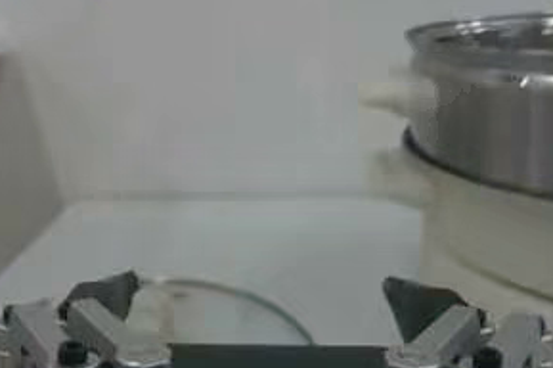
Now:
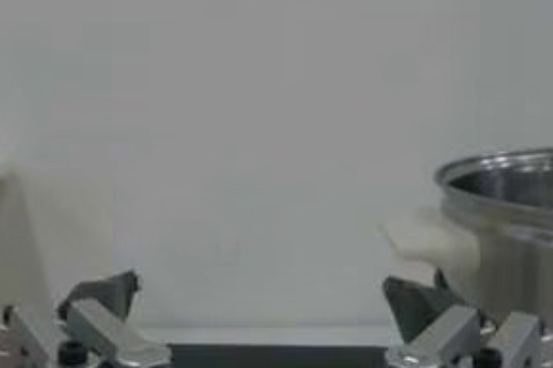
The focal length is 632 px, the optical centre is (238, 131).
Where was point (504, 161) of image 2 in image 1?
[479, 26]
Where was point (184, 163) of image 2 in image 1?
[179, 41]
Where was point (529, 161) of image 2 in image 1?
[505, 27]
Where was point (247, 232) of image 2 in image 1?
[241, 109]
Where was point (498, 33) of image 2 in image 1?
out of view
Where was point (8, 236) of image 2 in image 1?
[11, 114]
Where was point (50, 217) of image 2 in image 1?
[50, 95]
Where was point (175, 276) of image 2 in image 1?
[172, 152]
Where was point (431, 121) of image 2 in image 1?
out of view
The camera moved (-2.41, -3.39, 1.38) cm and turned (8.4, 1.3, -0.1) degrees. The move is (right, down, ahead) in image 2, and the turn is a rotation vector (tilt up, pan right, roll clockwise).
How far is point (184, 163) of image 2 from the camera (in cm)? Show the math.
Match in image 1: (179, 41)
Lens distortion: small
Corrected for the turn = (179, 41) rotated by (-8.4, -1.3, 0.1) degrees = (165, 134)
Disparity in y = 134 − 163 = -29 px
Pixels from centre = 134 − 131 = 3 px
Depth = (focal length × move down − pixels from centre × move ahead) / disparity = (632 × (-3.39) − 3 × 1.38) / (-29) = (-2142.48 − 4.14) / (-29) = -2146.62 / (-29) = 74.0 cm
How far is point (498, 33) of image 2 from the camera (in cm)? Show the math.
Match in image 1: out of view, so can't triangulate
Depth by eye ≈ 67.8 cm
